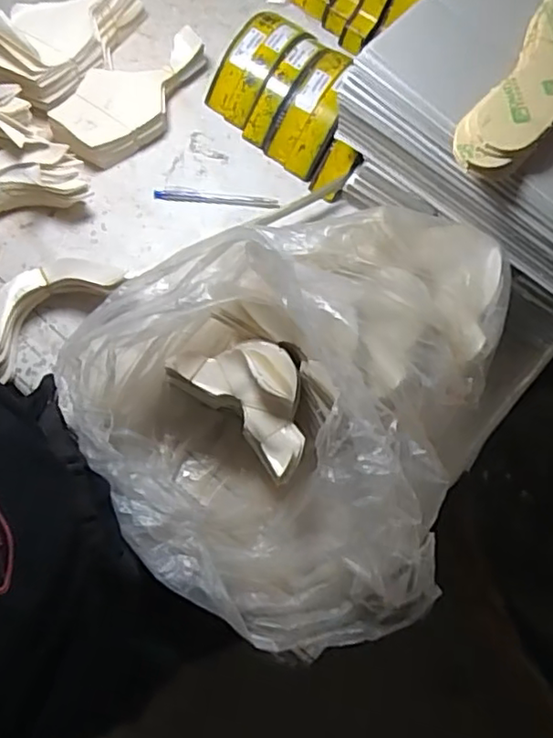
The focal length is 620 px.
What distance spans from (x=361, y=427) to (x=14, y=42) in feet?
1.784

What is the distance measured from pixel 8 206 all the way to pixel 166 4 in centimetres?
35.7

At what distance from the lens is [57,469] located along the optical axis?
42.4 centimetres

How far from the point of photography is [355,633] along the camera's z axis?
1.729ft

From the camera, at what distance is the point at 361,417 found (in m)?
0.486

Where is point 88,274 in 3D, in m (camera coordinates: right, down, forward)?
(-0.192, -0.097, 0.622)

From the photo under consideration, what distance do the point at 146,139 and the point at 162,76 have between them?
8.1 cm

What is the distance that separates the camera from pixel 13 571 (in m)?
0.340

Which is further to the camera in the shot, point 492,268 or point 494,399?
point 494,399

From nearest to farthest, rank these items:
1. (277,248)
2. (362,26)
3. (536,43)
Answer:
(277,248), (536,43), (362,26)

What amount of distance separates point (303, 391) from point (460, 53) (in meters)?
0.379

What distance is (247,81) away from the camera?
0.718m

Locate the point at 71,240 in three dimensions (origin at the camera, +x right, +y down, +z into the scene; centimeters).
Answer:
(-23.4, -14.7, 68.9)

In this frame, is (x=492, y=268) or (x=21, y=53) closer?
(x=492, y=268)

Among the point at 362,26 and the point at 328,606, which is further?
the point at 362,26

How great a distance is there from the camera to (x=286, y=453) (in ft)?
1.812

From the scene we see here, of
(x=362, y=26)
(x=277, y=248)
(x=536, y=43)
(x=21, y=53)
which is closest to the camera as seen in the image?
(x=277, y=248)

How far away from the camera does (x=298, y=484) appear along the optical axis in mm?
614

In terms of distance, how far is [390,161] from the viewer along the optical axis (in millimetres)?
626

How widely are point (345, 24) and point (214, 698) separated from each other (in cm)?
149.8

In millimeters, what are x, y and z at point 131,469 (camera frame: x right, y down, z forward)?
(-129, 88, 558)

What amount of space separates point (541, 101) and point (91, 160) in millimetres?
465

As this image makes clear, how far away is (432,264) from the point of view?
569mm
